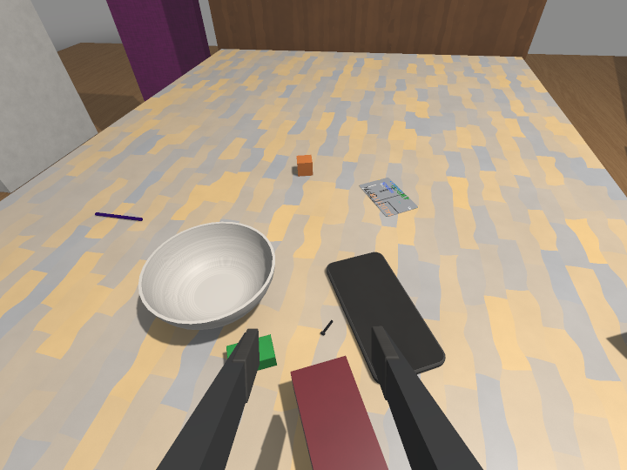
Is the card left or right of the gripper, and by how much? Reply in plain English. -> Maybe 4.5 inches to the right.
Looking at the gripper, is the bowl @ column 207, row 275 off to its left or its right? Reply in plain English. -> Easy: left.
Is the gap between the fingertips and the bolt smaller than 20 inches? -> yes
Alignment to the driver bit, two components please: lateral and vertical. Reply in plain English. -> That's 11.3 inches to the left and 1.6 inches up.
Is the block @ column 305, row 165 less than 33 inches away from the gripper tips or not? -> yes
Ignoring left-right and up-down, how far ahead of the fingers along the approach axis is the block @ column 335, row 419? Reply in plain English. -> 3.1 inches more.
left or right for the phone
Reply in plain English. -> Easy: right.
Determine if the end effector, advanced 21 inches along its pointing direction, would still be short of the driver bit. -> no
